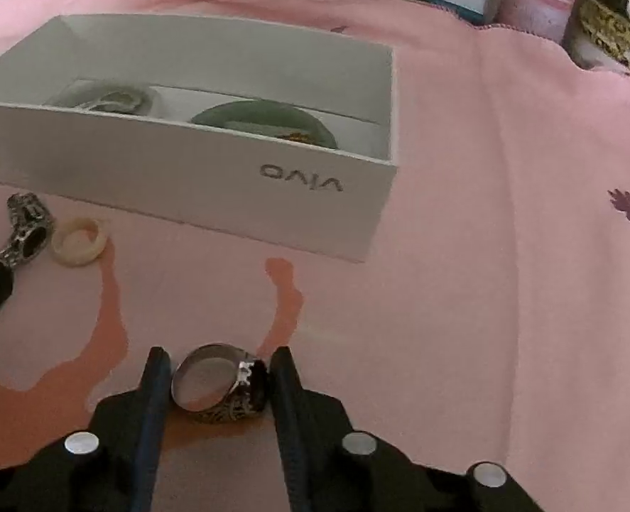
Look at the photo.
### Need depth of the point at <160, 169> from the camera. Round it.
roughly 14 cm

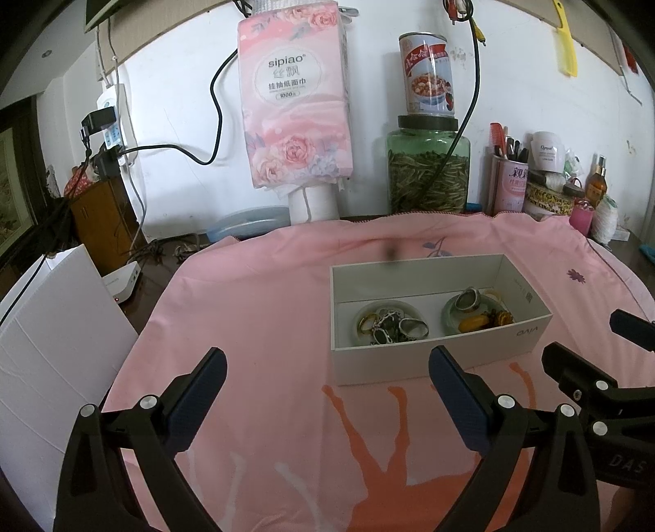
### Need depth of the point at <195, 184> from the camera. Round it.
roughly 41 cm

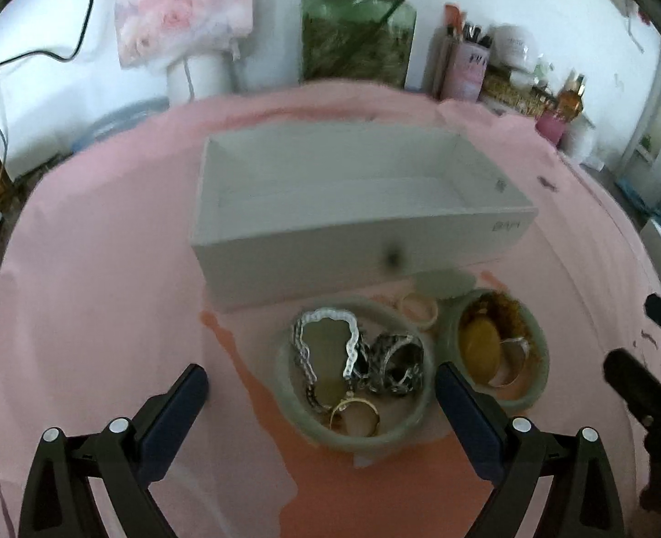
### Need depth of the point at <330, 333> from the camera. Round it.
roughly 11 cm

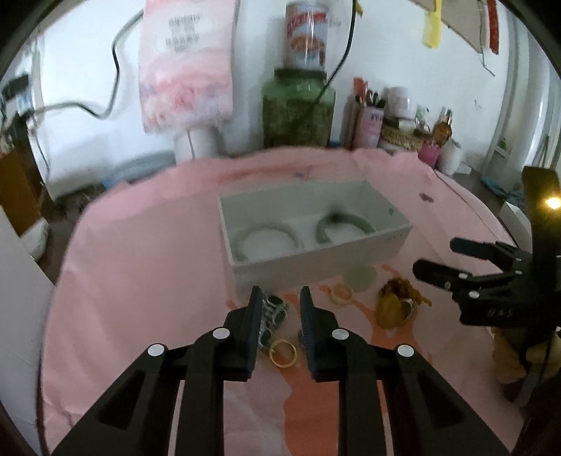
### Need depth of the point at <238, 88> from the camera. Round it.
roughly 31 cm

